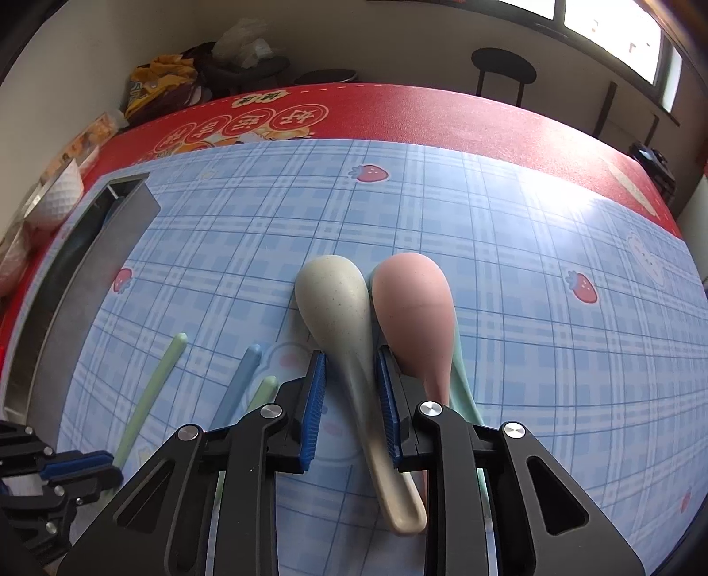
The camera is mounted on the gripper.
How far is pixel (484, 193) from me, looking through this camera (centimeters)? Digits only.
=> 18.3
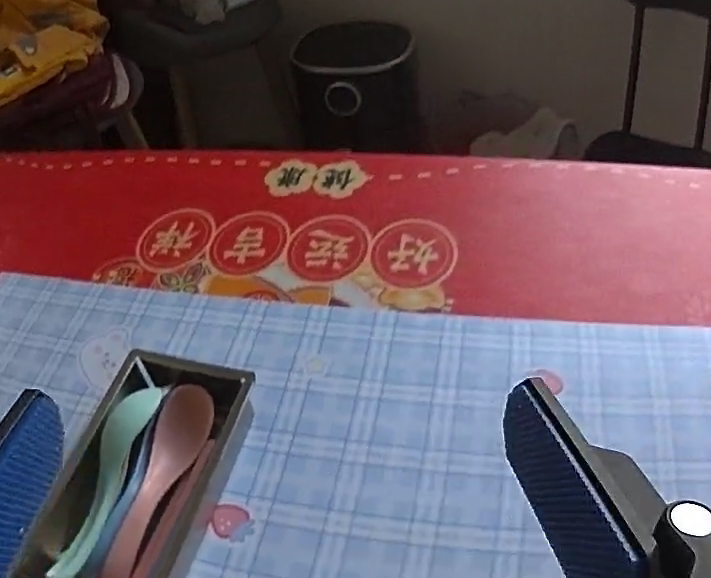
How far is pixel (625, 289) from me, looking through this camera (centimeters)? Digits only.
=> 46.0
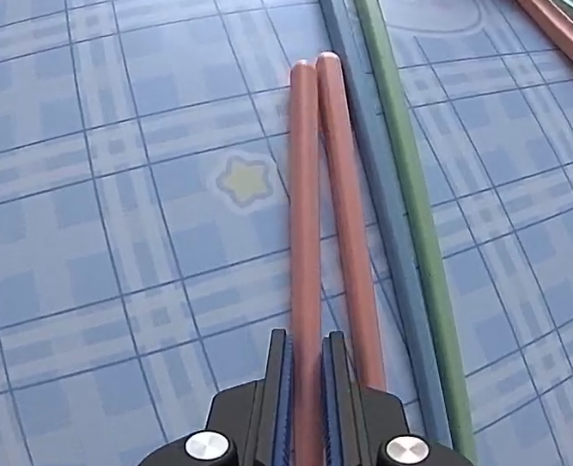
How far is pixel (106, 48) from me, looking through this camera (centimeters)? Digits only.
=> 15.4
